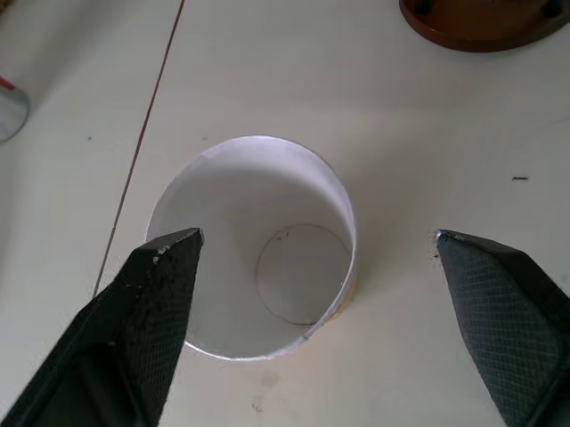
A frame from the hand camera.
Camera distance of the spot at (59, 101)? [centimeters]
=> About 27.1cm
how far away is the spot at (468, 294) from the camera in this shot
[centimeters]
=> About 8.3cm
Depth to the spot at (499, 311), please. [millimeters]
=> About 71mm
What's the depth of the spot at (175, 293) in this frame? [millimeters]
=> About 78mm
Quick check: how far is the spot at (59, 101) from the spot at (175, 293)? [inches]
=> About 10.5in
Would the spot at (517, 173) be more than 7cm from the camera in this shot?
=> Yes
